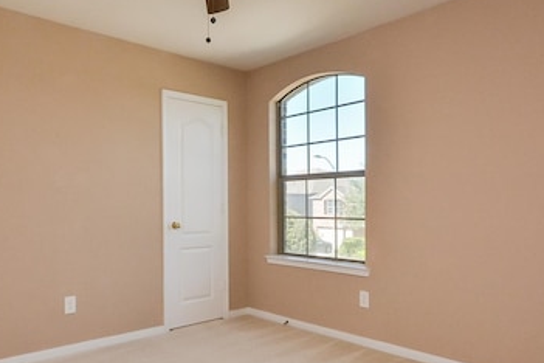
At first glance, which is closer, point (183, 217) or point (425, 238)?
point (425, 238)

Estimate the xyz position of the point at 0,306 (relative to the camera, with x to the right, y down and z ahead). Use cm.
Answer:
(-192, 88, 281)

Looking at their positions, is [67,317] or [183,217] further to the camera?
[183,217]

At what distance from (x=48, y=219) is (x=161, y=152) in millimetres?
1144

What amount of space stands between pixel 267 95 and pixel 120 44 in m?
1.50

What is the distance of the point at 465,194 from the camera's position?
10.1 feet

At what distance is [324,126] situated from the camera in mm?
4069

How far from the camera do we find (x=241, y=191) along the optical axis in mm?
4548

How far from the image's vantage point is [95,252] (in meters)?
3.35

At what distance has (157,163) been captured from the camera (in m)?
3.81

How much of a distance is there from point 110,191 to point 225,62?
174 cm

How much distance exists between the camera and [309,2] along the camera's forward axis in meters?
3.11

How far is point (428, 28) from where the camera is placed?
130 inches

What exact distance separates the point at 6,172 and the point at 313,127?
262 centimetres

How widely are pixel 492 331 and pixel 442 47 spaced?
1.94 m

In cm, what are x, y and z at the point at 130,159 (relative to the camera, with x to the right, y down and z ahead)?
(-123, -19, 363)

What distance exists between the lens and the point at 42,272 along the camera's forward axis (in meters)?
3.03

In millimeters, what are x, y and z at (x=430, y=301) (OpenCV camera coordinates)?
(1112, 872, 3190)

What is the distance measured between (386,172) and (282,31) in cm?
139

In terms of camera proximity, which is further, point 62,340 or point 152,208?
point 152,208

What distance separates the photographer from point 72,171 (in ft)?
10.7
